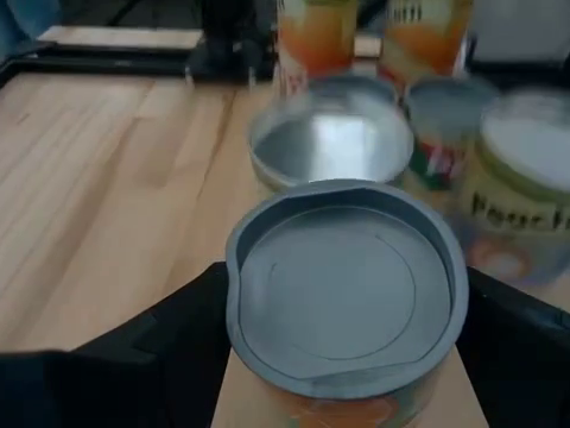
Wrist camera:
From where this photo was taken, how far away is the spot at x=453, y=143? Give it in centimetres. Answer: 24.5 cm
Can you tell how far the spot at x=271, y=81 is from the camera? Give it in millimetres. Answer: 690 mm
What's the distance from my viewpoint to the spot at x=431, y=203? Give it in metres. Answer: 0.276 m
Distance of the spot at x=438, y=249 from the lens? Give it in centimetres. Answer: 10.1 cm
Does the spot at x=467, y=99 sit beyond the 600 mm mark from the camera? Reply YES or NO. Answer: NO
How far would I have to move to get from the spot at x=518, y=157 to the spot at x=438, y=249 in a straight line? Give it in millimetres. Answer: 77 mm
